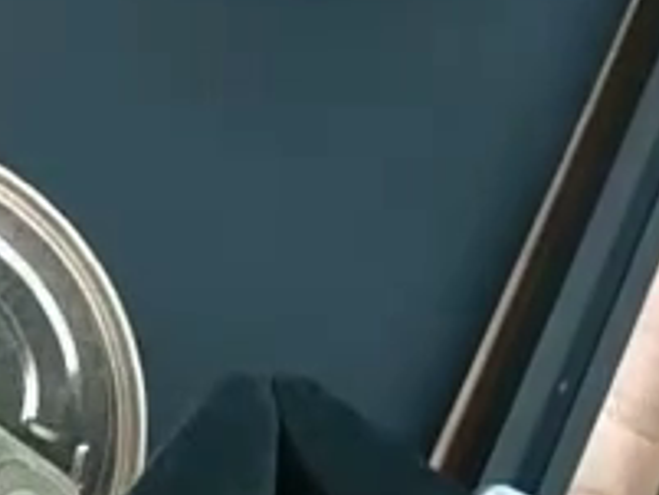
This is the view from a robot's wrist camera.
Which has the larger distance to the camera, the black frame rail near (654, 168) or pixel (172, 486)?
The black frame rail near (654, 168)
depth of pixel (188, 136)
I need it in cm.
23.0 cm
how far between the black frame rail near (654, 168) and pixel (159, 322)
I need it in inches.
4.6 in
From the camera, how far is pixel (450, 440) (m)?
0.242 m
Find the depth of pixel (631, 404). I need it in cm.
24.9 cm
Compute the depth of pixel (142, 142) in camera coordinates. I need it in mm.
226 mm
